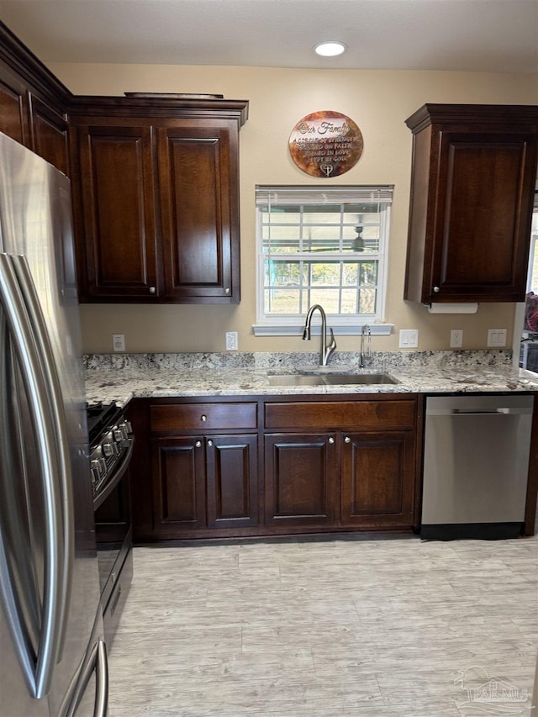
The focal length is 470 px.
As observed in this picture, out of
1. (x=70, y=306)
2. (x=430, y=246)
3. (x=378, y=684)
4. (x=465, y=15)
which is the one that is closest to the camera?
(x=70, y=306)

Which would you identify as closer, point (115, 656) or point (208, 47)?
point (115, 656)

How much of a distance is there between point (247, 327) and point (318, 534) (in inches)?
53.1

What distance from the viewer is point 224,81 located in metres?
2.86

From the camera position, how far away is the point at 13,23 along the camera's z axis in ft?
7.76

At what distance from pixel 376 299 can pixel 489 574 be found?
5.67 ft

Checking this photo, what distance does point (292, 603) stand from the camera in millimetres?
2227

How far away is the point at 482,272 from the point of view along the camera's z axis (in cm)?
279

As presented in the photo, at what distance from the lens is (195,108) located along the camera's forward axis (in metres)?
2.54

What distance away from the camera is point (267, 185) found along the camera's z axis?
117 inches

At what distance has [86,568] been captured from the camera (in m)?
1.05

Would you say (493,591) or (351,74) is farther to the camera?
(351,74)

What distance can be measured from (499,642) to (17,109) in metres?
2.98

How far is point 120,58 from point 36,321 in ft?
8.72

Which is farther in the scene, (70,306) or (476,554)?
(476,554)

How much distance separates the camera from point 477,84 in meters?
2.97

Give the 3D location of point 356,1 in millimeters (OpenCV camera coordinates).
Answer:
(402, -1635, 2166)

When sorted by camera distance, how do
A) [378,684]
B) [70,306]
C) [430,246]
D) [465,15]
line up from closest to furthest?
[70,306]
[378,684]
[465,15]
[430,246]

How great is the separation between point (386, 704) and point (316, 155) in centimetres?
279

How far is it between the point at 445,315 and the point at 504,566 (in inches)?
60.3

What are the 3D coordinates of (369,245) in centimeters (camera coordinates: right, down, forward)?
(66, -74, 312)

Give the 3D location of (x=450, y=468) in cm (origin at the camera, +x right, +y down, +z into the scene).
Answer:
(103, 62, 267)

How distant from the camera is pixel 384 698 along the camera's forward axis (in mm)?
1718
